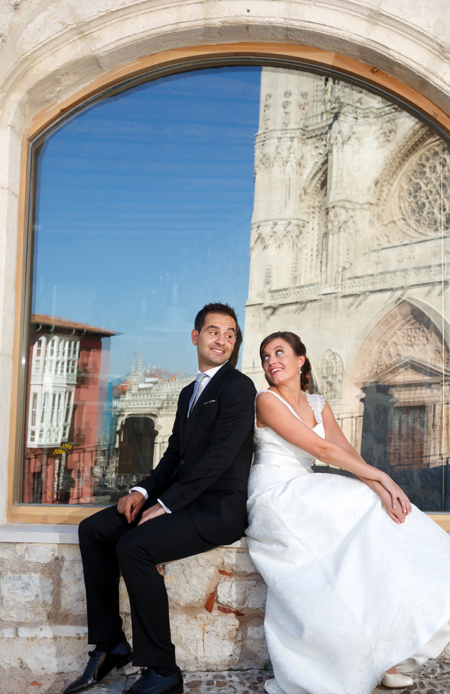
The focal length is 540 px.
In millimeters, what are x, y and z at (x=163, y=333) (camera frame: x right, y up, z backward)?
(-396, 89, -3514)

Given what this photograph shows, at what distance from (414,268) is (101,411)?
2.17 meters

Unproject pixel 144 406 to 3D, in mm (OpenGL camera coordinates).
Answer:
(-503, -378, -3442)

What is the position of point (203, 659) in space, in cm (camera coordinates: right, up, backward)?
(-10, -150, -261)

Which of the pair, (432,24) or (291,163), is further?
(291,163)

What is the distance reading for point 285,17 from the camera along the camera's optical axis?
2884 millimetres

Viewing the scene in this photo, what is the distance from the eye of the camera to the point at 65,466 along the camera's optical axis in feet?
10.5

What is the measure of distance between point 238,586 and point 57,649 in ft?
3.04

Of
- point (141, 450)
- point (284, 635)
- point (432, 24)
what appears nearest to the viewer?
point (284, 635)

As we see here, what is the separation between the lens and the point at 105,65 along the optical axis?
304cm

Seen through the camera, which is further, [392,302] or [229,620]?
[392,302]

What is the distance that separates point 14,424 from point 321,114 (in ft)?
9.02

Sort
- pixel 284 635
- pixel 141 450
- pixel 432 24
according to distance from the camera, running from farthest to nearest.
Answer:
pixel 141 450 > pixel 432 24 > pixel 284 635

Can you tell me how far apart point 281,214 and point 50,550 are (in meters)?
2.53

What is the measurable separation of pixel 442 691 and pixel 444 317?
6.38ft

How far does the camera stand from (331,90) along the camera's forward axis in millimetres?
3451

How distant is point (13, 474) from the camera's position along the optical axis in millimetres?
2998

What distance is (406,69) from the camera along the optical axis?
2912mm

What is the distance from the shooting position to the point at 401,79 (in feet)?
10.0

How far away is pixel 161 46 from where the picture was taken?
120 inches

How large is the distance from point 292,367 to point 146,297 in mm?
1212

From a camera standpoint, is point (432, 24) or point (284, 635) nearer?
point (284, 635)

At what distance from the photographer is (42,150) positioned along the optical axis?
10.8 ft
